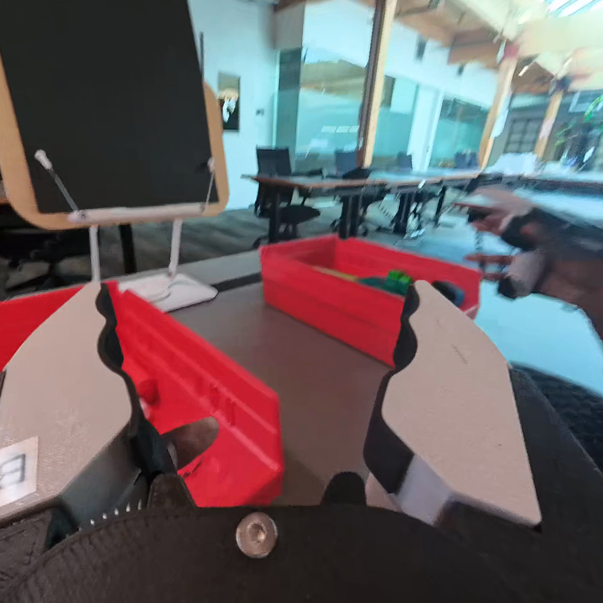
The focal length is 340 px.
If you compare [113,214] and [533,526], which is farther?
[113,214]

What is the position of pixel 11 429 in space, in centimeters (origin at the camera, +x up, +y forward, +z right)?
(-2.6, 6.2, -5.8)

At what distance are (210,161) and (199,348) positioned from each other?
42.6 centimetres

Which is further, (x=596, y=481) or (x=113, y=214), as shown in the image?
(x=113, y=214)

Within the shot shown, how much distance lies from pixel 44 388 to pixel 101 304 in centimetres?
3.5

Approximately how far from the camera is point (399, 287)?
0.513 metres

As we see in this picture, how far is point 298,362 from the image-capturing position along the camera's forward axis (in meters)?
0.453

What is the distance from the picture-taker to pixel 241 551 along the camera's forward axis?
0.156 feet

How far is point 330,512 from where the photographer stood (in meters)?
0.053

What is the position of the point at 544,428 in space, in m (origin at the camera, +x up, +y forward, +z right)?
(-0.025, 0.075, 0.047)

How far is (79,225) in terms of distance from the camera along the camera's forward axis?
449 mm

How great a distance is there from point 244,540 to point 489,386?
63 mm

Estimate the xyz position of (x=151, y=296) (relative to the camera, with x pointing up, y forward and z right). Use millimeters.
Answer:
(8, 575, -269)

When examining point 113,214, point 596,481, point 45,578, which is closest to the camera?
point 45,578

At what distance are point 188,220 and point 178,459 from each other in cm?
483.5

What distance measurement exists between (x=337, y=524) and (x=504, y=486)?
0.032m

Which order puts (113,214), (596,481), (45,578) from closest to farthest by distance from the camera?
1. (45,578)
2. (596,481)
3. (113,214)

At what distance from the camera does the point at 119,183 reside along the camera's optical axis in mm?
480

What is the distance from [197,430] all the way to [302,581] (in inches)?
6.40

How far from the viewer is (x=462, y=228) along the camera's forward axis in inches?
203.20

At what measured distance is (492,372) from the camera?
0.287 feet

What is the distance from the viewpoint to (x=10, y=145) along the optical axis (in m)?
0.387
